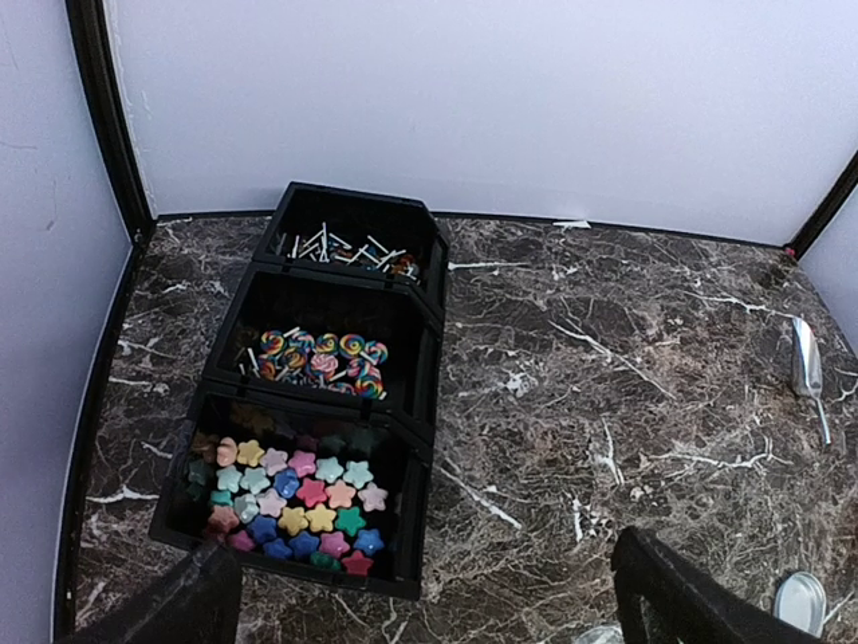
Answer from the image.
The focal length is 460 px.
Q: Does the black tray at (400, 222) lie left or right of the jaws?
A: Left, I think.
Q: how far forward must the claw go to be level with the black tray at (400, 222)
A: 41.6 centimetres forward.
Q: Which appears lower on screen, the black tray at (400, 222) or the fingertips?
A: The fingertips are lower in the photo.
